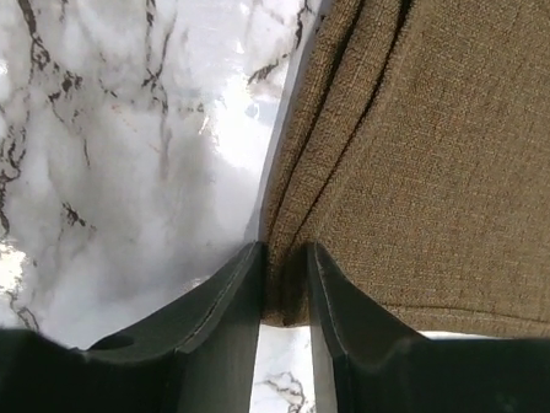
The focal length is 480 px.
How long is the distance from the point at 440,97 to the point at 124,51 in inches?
3.83

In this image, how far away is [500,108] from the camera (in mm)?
163

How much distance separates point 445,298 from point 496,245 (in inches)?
1.16

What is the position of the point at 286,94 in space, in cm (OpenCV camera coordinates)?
(0.3, -3.3, 13.9)

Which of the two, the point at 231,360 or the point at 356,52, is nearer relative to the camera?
the point at 231,360

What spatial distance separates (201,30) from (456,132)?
0.090m

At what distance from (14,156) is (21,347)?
0.098m

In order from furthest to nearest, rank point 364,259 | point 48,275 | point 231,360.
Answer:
1. point 364,259
2. point 48,275
3. point 231,360

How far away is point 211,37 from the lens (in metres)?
0.125

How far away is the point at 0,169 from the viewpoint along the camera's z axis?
4.68 inches

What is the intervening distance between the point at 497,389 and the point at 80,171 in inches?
4.60

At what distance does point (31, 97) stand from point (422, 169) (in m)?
0.117

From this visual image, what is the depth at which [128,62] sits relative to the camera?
0.394 ft

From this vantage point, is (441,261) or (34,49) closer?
(34,49)

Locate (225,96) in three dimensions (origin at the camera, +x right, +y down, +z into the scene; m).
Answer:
(-0.014, -0.030, 0.132)

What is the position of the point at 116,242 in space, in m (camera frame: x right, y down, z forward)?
(-0.044, 0.010, 0.137)

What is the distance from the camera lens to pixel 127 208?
0.440ft

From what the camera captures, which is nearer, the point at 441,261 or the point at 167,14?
the point at 167,14

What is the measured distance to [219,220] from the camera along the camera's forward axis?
0.146 metres

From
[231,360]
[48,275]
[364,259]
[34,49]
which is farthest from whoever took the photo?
[364,259]

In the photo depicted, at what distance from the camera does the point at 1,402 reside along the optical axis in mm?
32

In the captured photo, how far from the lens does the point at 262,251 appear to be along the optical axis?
0.146 m

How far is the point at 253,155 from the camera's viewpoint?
142mm
